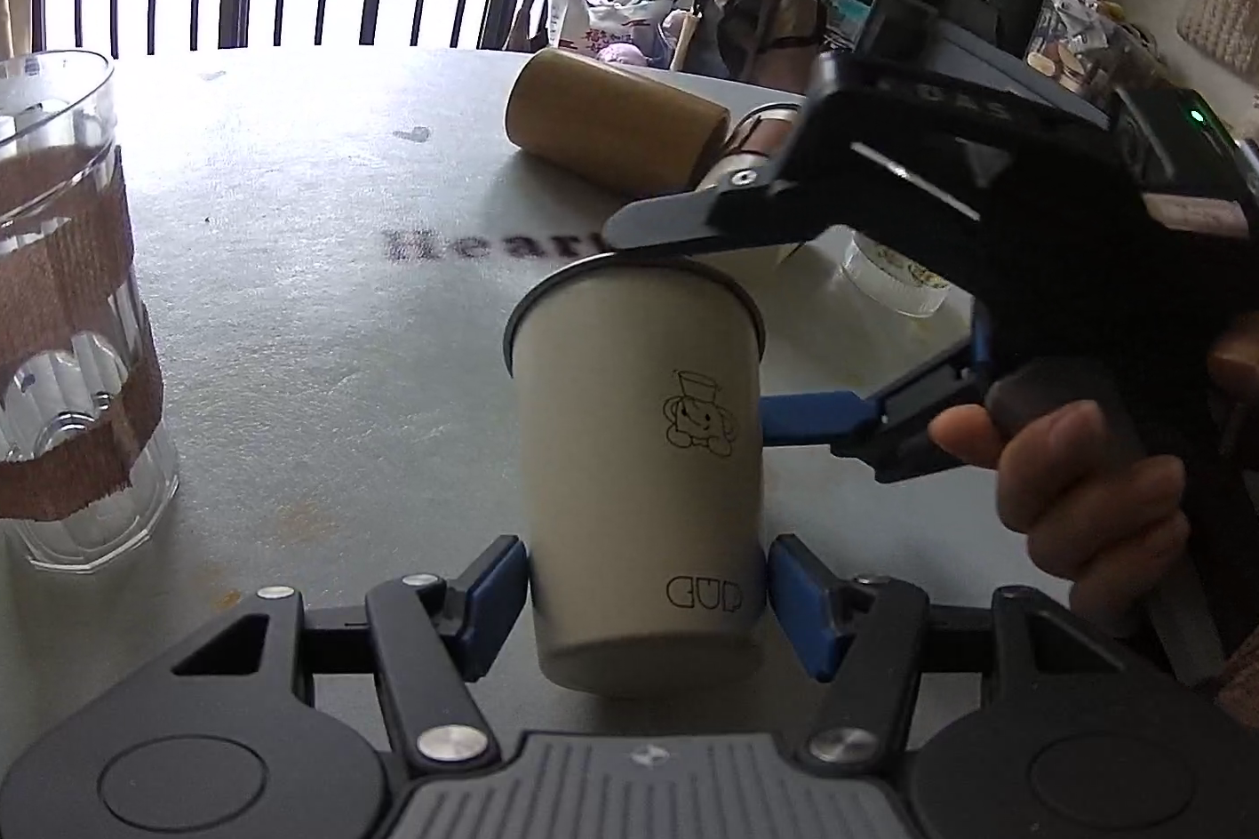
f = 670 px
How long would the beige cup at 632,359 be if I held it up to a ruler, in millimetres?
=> 100 millimetres.
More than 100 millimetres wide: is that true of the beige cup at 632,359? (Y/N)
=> N.
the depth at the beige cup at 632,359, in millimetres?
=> 143 millimetres.
